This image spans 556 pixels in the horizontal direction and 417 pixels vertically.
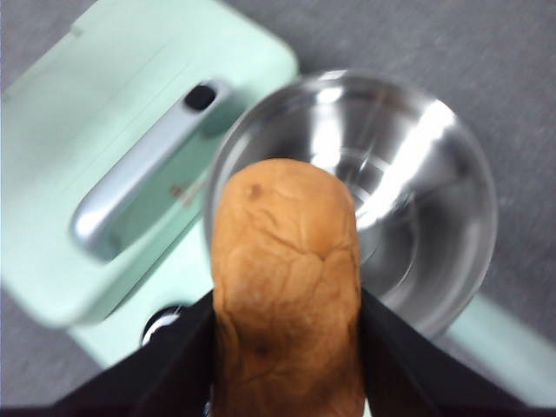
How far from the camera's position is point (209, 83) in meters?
0.248

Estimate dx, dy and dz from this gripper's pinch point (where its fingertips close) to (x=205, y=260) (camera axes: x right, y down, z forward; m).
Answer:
(-0.059, 0.009, 0.164)

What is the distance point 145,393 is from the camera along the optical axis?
0.071 meters

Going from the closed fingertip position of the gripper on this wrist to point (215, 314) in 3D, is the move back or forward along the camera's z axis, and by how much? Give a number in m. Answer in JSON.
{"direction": "back", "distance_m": 0.017}

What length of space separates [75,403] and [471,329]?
12.68 inches

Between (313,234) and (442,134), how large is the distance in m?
0.145

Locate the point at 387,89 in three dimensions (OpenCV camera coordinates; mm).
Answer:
(59, -67, 224)

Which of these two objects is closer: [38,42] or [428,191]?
[428,191]

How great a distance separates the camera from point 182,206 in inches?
10.67

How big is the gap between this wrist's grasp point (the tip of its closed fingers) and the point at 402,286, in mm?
124

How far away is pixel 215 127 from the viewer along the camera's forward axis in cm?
26.3

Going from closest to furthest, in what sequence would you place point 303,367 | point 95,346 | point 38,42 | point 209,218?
1. point 303,367
2. point 209,218
3. point 95,346
4. point 38,42

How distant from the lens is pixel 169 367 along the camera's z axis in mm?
79

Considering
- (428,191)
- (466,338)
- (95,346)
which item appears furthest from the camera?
(466,338)

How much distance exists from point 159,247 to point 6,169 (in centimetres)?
12.0

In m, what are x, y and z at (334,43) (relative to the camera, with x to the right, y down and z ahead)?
(0.050, -0.168, 0.404)

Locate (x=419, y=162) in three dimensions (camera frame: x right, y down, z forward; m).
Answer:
(0.080, -0.026, 0.234)

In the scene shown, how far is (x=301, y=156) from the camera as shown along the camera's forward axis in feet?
0.801

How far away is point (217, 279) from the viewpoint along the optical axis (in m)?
0.108

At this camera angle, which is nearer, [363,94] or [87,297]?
[363,94]

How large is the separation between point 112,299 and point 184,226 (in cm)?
6.8

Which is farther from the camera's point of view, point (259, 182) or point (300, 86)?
point (300, 86)

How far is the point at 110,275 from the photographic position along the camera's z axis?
256 millimetres

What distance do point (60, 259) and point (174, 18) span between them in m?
0.198

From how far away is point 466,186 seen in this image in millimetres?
216

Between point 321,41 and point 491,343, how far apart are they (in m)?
0.321

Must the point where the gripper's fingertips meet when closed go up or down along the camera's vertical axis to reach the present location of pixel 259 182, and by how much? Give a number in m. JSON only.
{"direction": "up", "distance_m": 0.037}
